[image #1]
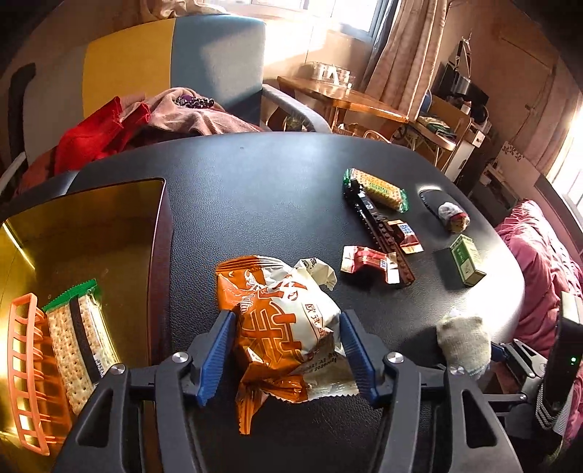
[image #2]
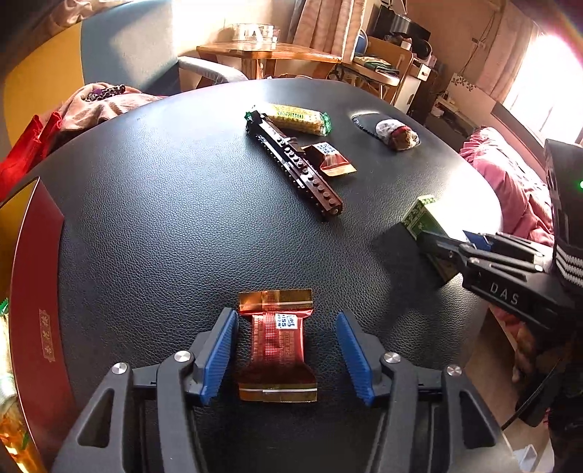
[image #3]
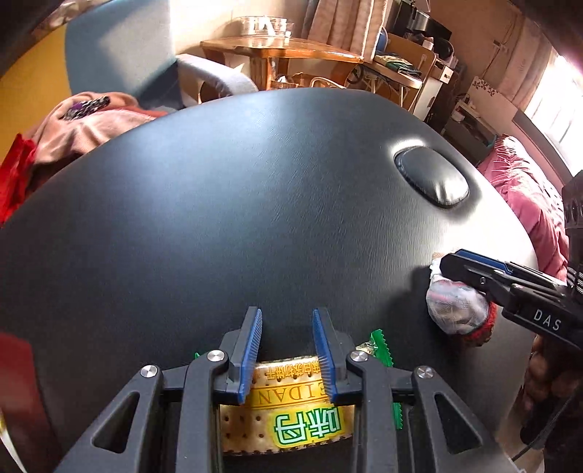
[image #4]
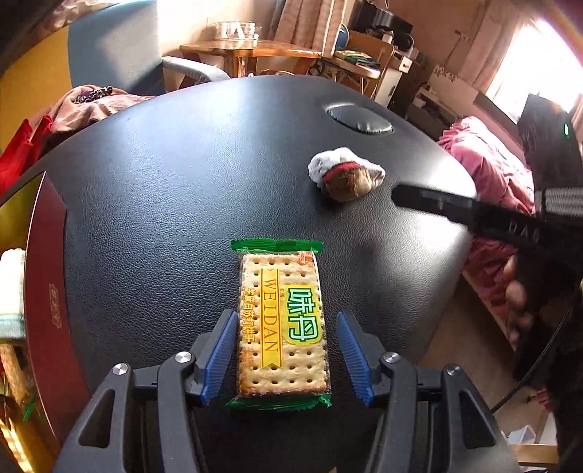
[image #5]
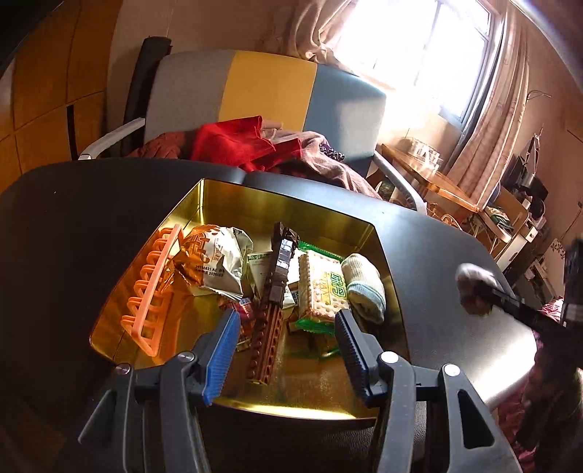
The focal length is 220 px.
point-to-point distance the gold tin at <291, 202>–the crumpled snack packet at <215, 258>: 166 millimeters.
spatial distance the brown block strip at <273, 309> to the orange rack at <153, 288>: 105 millimeters.
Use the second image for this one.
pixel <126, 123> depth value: 233 millimeters.
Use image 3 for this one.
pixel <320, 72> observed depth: 854 millimeters.
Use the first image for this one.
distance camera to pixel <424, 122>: 1129 millimeters.
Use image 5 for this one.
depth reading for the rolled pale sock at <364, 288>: 214 millimeters.
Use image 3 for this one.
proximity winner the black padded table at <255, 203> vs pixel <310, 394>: Pixel <310, 394>.
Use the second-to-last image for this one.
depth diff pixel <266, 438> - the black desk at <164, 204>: -74 millimeters.
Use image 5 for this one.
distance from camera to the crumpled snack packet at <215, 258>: 199 millimeters.
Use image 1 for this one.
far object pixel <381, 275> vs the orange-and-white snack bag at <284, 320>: Pixel <381, 275>.
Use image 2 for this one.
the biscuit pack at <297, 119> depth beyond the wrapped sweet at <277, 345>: 137 millimeters.
